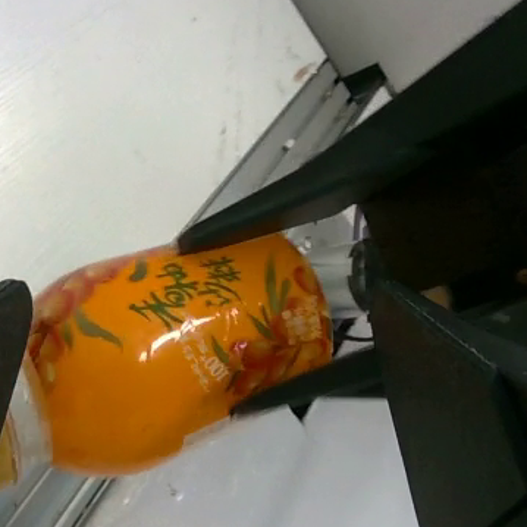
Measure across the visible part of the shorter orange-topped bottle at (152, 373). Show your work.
Real span ≈ 5.4 cm
Edge pixels: (123, 258), (173, 454)
Span in pixels = √((173 - 123)² + (454 - 258)²) = 202 px
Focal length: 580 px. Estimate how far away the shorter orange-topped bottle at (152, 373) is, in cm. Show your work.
Depth = focal length × real span / span in pixels = 580 × 5.4 / 202 = 15.5 cm
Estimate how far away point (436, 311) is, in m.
0.116
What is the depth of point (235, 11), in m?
0.569
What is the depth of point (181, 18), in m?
0.519
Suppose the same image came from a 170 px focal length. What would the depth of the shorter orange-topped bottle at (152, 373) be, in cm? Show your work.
Depth = focal length × real span / span in pixels = 170 × 5.4 / 202 = 4.5 cm
